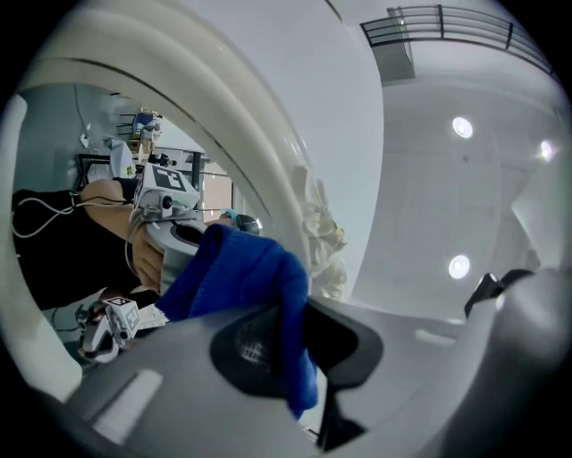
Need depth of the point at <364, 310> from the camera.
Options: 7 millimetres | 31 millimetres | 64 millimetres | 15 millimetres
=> 64 millimetres
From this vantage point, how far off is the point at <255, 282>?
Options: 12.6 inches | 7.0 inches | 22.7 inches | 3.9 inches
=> 3.9 inches
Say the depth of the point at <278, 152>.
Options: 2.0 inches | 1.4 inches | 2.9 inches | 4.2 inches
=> 4.2 inches
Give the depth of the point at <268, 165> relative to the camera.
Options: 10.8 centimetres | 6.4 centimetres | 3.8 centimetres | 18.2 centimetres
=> 10.8 centimetres
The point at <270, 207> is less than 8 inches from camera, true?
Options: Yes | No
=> Yes
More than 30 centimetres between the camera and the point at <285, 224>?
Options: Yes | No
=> No
